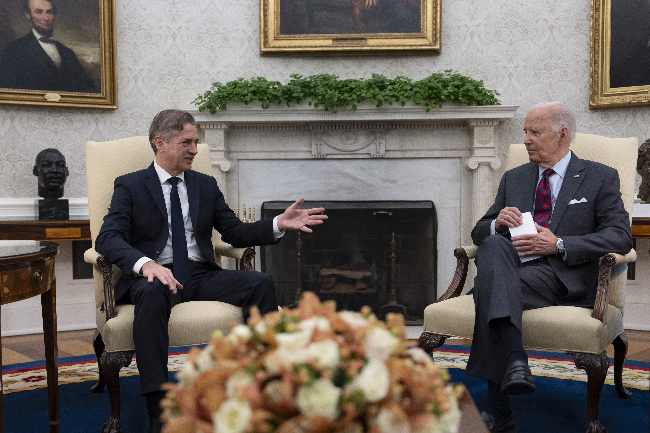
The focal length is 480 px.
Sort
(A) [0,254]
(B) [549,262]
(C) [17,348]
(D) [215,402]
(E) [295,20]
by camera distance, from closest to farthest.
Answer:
(D) [215,402] → (A) [0,254] → (B) [549,262] → (C) [17,348] → (E) [295,20]

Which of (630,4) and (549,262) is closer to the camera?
(549,262)

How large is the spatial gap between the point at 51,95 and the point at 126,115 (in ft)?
1.79

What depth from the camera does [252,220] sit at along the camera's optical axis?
3.92 meters

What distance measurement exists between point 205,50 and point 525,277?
123 inches

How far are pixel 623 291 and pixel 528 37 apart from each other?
8.27 feet

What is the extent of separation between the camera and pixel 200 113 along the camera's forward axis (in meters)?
3.68

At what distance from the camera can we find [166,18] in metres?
3.95

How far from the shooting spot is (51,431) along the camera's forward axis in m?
1.95

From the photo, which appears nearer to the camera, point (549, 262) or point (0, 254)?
point (0, 254)

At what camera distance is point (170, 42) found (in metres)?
3.96

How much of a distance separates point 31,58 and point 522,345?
391cm

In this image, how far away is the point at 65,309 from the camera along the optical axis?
3.78 metres

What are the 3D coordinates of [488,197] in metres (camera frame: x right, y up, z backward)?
(1.28, 0.14, -3.76)

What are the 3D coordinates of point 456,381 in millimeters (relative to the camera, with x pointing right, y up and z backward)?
(695, -871, -2547)

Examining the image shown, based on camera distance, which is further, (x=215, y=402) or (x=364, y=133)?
(x=364, y=133)

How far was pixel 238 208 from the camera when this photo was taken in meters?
3.94

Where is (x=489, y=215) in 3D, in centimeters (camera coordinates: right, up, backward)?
(84, 0, -246)

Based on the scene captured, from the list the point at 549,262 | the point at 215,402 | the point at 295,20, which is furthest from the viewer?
the point at 295,20

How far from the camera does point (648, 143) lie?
3.44 metres

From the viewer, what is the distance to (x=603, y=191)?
2.17m

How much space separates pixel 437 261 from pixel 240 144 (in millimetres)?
1851

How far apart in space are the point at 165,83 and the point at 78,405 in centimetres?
261
